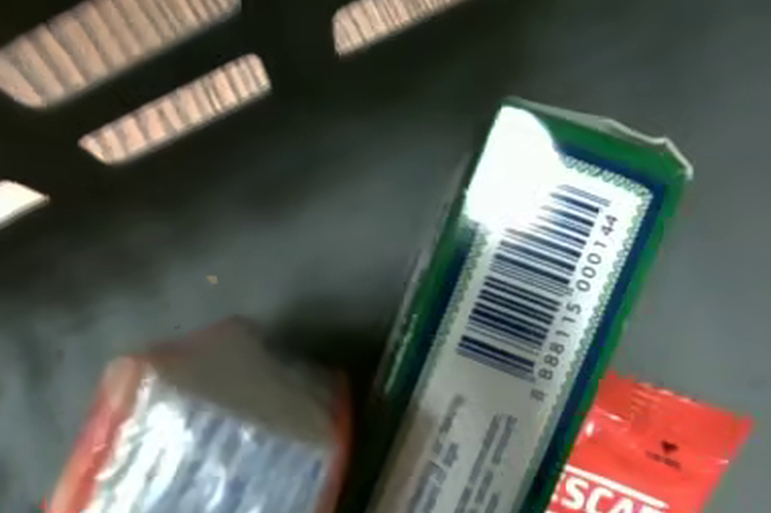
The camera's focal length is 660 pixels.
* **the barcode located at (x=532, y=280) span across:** 10mm
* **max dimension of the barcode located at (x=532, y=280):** 23mm
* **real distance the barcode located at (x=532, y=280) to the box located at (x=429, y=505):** 30mm
